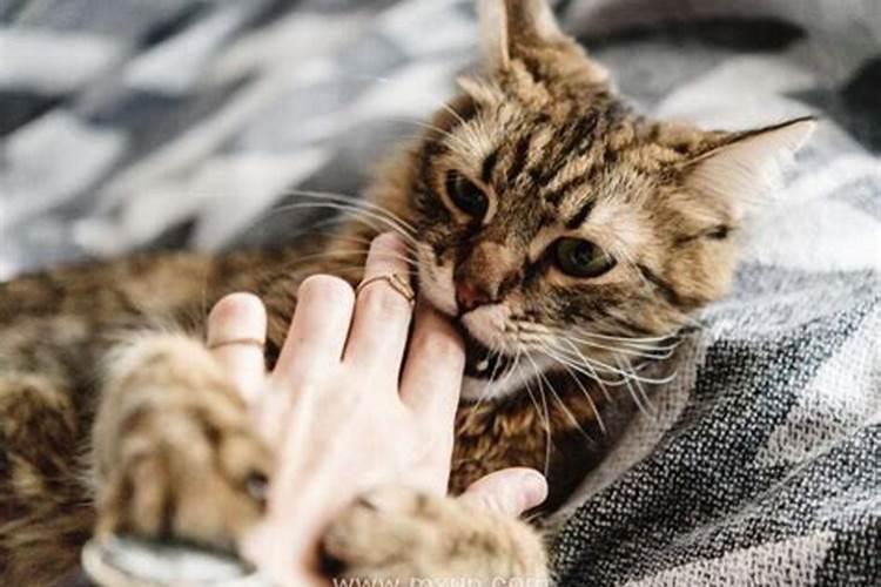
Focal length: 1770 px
At full length, the gold ring at x=394, y=283 measures close to 0.7 in.
